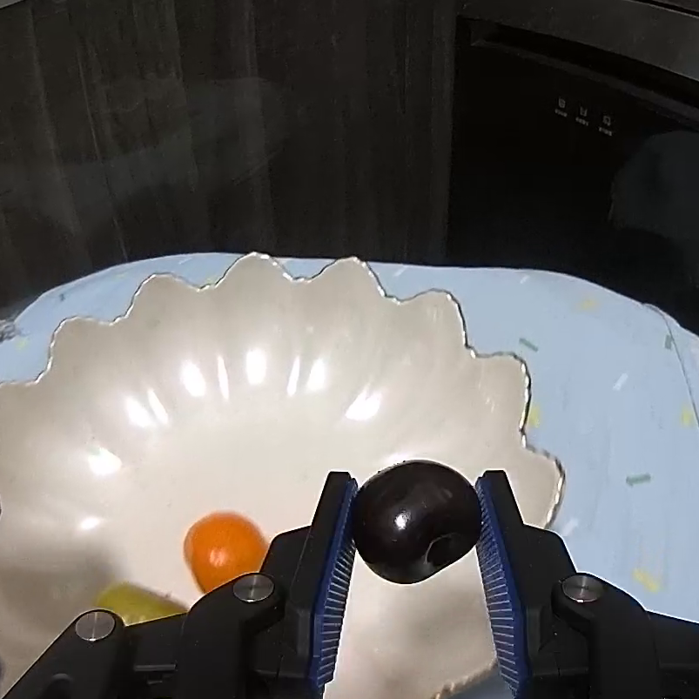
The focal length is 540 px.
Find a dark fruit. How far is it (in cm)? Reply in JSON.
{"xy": [414, 522], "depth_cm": 10.1}
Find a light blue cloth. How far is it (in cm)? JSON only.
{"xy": [670, 502], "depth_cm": 25.3}
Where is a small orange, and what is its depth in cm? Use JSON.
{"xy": [225, 546], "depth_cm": 19.4}
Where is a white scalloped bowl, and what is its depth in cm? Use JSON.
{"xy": [231, 393], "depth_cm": 30.6}
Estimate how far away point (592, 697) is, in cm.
5.2
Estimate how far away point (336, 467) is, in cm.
27.6
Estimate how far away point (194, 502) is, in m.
0.26
